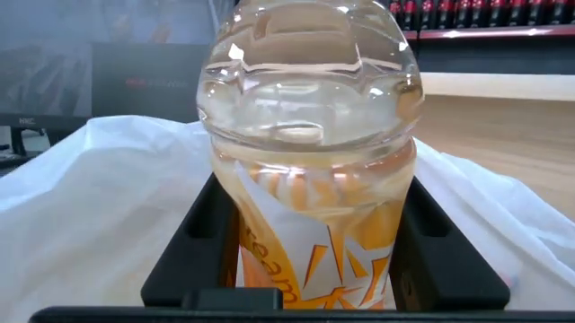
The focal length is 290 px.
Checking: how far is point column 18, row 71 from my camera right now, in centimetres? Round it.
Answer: ~35 centimetres.
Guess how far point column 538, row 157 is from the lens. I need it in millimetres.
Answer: ~310 millimetres.
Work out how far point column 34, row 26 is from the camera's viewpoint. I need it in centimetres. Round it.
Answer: ~34 centimetres.
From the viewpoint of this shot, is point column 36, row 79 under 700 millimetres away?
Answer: Yes.
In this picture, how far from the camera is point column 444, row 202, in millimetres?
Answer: ~180 millimetres.
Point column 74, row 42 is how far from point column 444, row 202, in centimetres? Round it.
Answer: ~41 centimetres.
